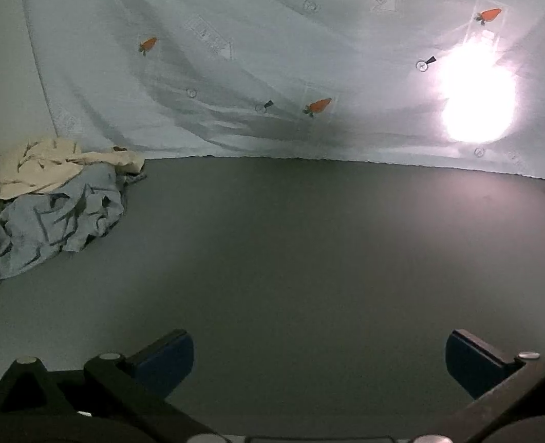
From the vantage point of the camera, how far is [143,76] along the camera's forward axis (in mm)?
929

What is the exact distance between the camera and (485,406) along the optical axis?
0.209ft

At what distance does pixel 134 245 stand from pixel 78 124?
0.530m

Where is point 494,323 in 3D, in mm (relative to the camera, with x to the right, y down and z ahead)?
(310, 142, 469)

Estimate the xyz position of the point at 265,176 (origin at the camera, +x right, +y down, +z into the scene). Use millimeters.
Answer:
(-16, -105, 896)

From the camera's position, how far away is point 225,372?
44.0 cm

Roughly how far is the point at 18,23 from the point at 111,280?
74.9 cm

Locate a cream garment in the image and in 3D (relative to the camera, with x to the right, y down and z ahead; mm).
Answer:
(37, 166), at (-483, -116, 687)

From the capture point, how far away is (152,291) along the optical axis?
22.31 inches

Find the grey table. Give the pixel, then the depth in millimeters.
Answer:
[320, 270], 596 millimeters

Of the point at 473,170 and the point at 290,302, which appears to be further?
the point at 473,170

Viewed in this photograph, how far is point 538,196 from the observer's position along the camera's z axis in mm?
788

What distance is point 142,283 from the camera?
583 mm

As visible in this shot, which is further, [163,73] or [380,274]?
[163,73]

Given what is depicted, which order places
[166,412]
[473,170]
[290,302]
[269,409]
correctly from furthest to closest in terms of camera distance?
[473,170] → [290,302] → [269,409] → [166,412]

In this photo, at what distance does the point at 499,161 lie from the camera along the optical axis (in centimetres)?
89.6

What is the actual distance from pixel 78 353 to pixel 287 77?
0.719m

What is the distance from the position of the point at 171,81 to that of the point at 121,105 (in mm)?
165

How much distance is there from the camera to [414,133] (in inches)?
34.86
